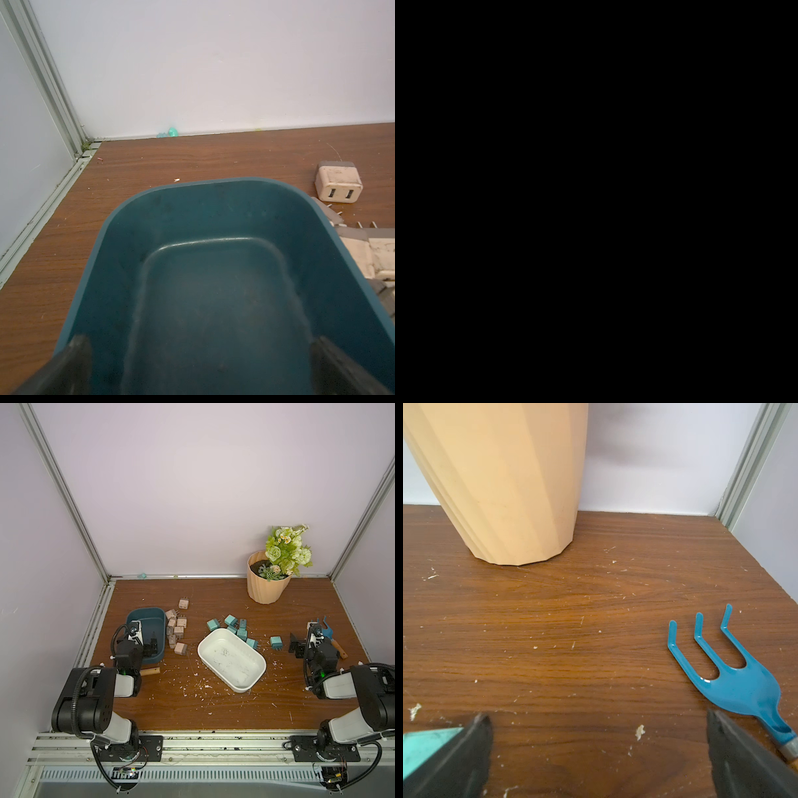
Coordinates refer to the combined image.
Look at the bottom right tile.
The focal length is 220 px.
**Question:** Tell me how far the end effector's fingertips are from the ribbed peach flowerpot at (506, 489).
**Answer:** 207 millimetres

